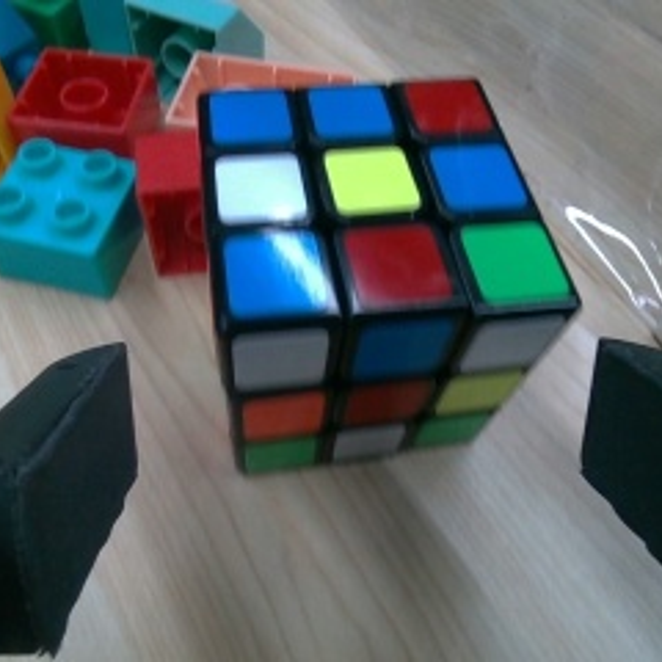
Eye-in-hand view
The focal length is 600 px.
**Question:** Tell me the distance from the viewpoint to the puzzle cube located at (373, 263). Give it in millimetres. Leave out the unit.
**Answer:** 91

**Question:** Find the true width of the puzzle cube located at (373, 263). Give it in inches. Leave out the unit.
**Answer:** 2.1

